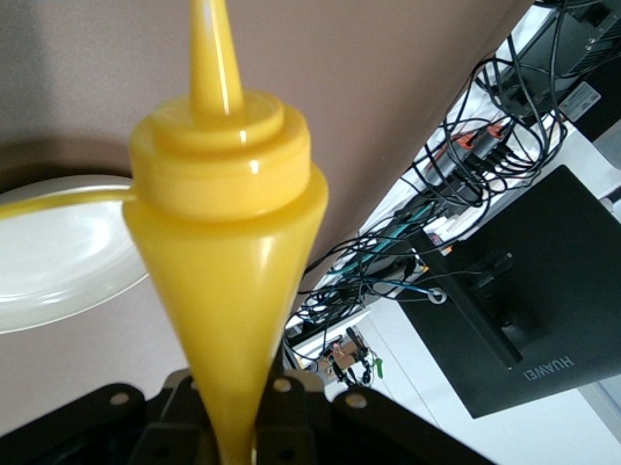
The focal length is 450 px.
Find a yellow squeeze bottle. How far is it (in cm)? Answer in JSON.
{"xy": [225, 212], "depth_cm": 8.8}
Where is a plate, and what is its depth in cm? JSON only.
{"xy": [23, 273], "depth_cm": 37.0}
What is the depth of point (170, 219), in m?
0.090
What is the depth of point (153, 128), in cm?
9.3
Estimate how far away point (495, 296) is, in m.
0.834
